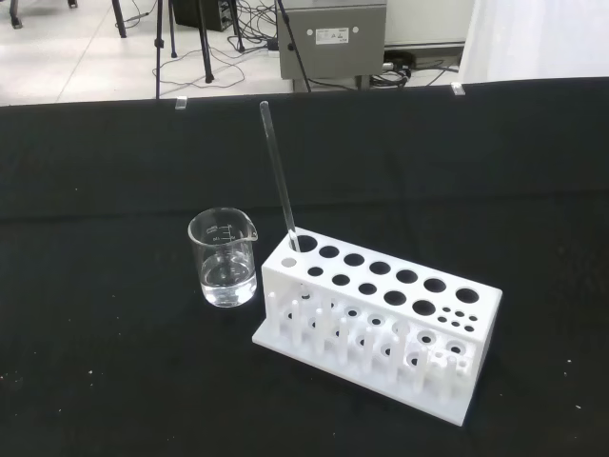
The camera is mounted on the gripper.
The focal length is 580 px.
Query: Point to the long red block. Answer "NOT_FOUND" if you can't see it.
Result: NOT_FOUND
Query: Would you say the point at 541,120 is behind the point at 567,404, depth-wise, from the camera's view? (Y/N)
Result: Y
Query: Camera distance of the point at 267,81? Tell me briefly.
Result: It's roughly 2.744 m from the lens.
